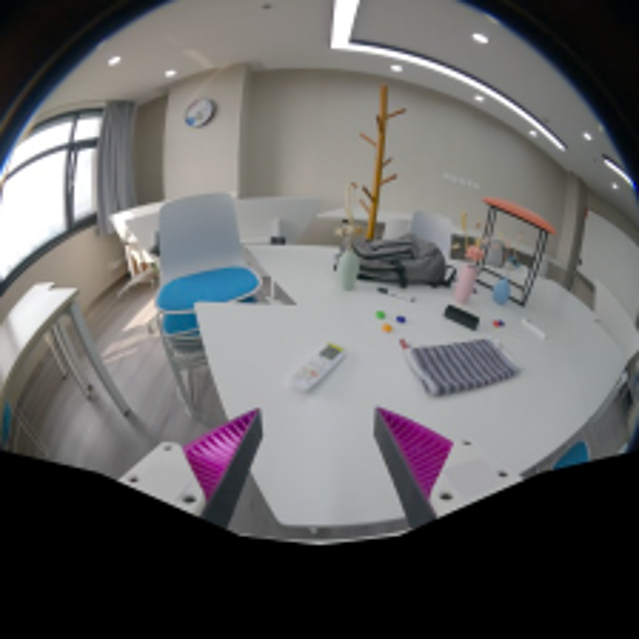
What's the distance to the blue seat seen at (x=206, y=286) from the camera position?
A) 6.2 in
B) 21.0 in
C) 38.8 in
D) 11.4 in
C)
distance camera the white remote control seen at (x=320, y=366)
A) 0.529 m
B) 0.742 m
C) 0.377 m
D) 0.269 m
A)
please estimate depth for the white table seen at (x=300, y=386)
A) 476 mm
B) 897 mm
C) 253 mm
A)
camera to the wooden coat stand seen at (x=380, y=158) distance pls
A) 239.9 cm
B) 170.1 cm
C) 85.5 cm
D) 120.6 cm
D)
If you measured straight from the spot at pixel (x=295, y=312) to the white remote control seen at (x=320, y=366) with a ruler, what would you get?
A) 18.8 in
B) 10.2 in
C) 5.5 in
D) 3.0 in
B)
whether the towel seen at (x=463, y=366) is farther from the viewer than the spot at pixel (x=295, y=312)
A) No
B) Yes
A)
